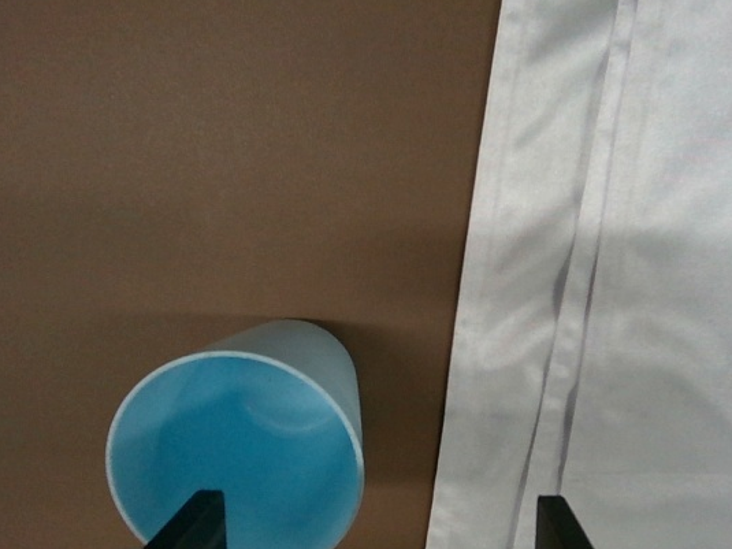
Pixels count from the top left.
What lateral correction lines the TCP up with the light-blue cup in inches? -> 2.5 inches left
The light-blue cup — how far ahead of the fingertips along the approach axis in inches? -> Approximately 2.9 inches
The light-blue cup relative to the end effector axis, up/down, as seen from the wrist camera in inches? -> 0.4 inches up
